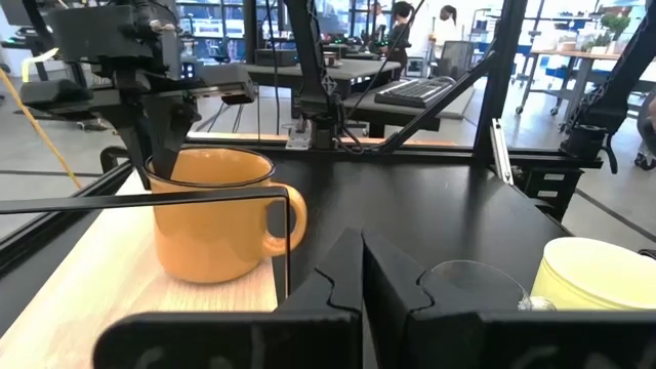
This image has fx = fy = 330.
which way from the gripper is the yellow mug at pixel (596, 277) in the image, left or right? Right
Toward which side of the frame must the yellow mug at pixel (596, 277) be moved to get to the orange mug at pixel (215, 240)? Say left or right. Left
